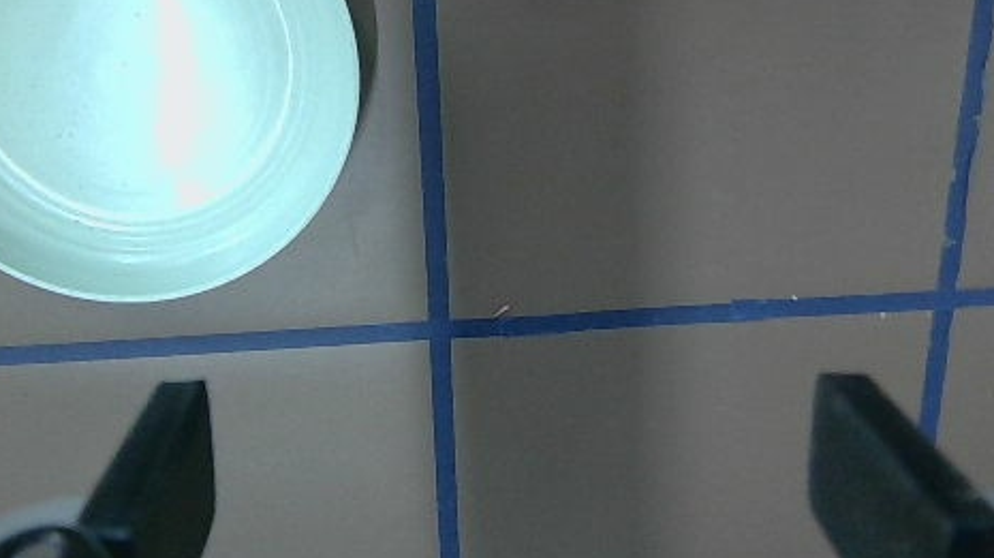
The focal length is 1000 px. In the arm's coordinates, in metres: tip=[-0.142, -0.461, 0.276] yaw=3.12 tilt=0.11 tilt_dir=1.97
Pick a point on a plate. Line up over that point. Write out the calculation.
Plate: pixel (110, 60)
Where the gripper would land: (449, 47)
Error right in the image ~ -0.143 m
Error up in the image ~ -0.001 m
Image right, in the arm's axes = (cos(yaw), sin(yaw)) = (cos(3.12), sin(3.12)) = (-1.000, 0.022)
Image up, in the arm's axes = (-sin(yaw), cos(yaw)) = (-0.022, -1.000)
Move = error right * image right + error up * image up = -0.143 * (-1.000, 0.022) + (-0.001) * (-0.022, -1.000) = (0.143, -0.002) m
Goal = tip + move = (-0.142, -0.461) + (0.143, -0.002) = (0.001, -0.463) m
Distance to move = sqrt(0.143**2 + (-0.002)**2) = 0.143 m
Already lined up (within 0.02 m)? 0.143 >= 0.02, so no
